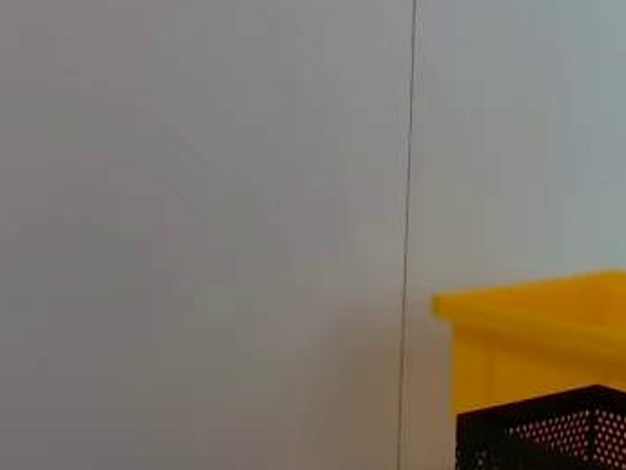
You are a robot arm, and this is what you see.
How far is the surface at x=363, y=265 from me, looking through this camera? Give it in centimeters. 54.1 centimeters.
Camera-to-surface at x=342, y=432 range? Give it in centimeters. 54.5 centimeters.
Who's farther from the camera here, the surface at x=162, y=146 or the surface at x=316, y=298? The surface at x=316, y=298.
